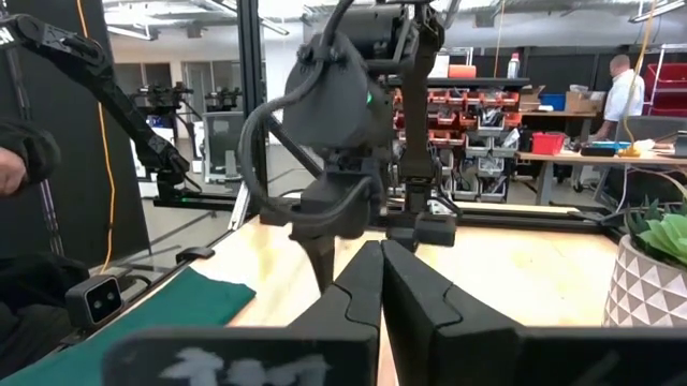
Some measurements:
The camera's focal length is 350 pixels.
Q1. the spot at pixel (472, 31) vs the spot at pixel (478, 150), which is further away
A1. the spot at pixel (472, 31)

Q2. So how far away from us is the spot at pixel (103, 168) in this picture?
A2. about 218 centimetres

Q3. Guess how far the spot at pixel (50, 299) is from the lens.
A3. about 61 centimetres

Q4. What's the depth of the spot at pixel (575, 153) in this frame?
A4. about 224 centimetres

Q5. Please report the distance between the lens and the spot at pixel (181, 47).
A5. about 459 centimetres

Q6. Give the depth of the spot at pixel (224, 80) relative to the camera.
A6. about 464 centimetres

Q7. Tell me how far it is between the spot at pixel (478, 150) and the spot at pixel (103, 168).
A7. about 239 centimetres

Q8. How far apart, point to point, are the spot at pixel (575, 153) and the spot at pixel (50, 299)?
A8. about 263 centimetres

